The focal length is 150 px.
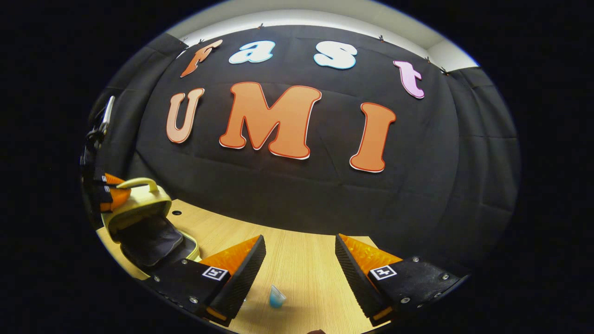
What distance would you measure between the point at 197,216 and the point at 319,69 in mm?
914

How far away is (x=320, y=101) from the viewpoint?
0.480 m

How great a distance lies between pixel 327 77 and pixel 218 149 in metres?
0.538

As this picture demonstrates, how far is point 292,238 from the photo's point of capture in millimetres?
582

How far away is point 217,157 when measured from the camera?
1.787 ft

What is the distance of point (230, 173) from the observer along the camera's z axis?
0.560m

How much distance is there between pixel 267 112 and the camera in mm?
492

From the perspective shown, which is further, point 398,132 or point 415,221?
point 415,221

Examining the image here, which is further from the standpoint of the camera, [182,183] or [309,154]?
[182,183]

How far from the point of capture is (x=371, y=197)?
553 millimetres

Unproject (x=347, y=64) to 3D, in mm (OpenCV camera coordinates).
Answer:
(205, -509, 446)

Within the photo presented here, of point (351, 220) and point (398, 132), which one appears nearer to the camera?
point (398, 132)

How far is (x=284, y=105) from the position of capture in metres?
0.484

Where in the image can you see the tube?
(277, 297)

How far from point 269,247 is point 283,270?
140 millimetres

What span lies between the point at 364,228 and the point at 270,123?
647mm

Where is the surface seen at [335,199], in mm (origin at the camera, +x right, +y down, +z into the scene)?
(147, 127, 565)

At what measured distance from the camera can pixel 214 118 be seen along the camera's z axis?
51.1 cm
